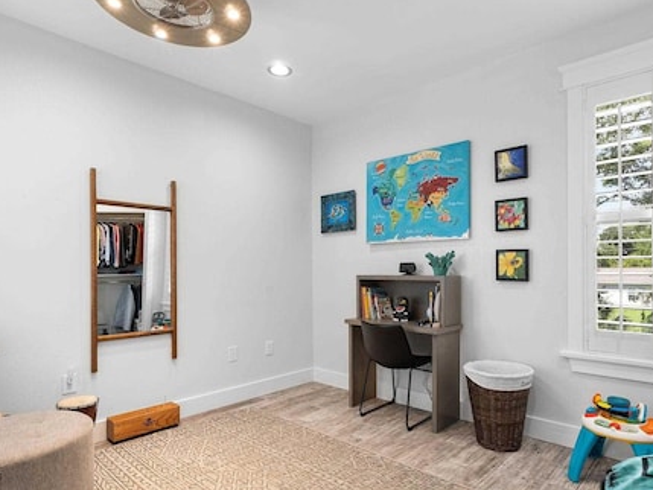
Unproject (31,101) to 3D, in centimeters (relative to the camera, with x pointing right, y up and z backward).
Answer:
(-177, 86, -279)

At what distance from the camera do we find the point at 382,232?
3.68 metres

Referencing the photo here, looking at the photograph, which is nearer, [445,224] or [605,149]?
[605,149]

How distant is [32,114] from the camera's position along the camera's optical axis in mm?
2797

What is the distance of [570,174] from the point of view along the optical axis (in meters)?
2.59

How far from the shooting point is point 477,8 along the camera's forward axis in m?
2.45

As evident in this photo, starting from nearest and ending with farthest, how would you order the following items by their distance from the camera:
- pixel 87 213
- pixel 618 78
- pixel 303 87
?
pixel 618 78 < pixel 87 213 < pixel 303 87

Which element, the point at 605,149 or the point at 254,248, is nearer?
the point at 605,149

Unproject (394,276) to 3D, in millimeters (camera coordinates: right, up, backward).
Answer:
(555, -253, -3348)

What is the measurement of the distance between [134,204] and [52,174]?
50 cm

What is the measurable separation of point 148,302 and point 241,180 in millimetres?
1283

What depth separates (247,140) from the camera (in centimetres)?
389

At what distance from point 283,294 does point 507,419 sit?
2273mm

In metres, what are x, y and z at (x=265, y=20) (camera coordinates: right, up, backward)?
(-0.35, 1.32, -2.65)

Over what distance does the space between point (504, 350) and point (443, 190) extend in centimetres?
127

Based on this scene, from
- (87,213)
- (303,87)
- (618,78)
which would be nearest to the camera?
(618,78)

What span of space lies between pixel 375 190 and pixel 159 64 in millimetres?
1894

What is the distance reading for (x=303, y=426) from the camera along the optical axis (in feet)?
9.95

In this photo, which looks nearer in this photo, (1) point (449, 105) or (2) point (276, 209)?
(1) point (449, 105)

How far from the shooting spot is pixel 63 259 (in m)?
2.86

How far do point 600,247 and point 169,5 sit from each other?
2.66m

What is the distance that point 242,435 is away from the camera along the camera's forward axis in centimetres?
290

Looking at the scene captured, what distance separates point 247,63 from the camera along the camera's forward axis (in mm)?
3181
